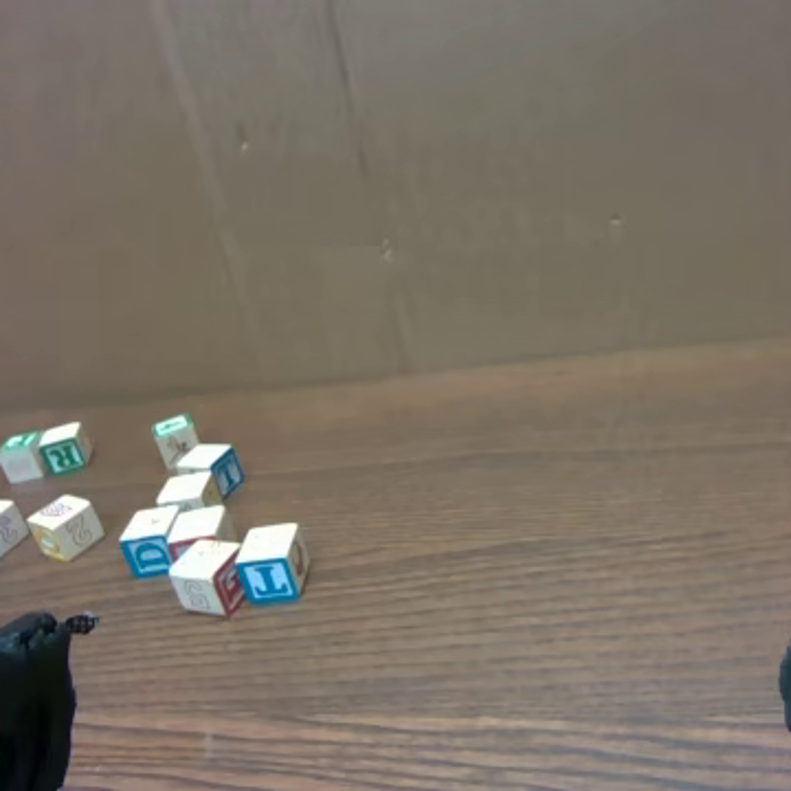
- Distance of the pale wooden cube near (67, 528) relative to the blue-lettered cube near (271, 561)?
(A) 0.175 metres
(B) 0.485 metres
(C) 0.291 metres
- A
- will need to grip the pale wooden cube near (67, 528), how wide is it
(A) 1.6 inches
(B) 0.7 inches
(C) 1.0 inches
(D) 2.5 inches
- A
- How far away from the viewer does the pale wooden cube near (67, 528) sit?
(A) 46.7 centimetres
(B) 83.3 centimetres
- A
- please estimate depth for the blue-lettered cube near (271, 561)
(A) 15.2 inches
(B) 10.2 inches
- A
